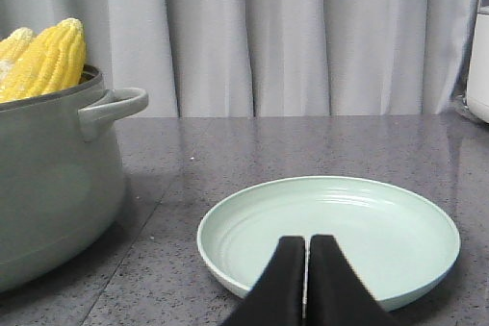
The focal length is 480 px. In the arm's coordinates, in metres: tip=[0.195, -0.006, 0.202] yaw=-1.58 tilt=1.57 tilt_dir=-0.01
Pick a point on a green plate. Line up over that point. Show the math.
Green plate: pixel (385, 225)
Going straight down, the gripper lands: below the image
Gap right in the image ≈ 0.073 m
Gap up in the image ≈ 0.257 m
Image right, in the arm's axes = (cos(yaw), sin(yaw)) = (cos(-1.58), sin(-1.58)) = (-0.009, -1.000)
Image up, in the arm's axes = (-sin(yaw), cos(yaw)) = (1.000, -0.009)
Move = gap right × image right + gap up × image up = 0.073 × (-0.009, -1.000) + 0.257 × (1.000, -0.009) = (0.256, -0.075) m
New position = tip + move = (0.195, -0.006) + (0.256, -0.075) = (0.451, -0.081) m
Length of the move = √(0.256² + (-0.075)²) = 0.267 m
Lined up to begin with (within 0.02 m)? 0.267 ≥ 0.02, so no
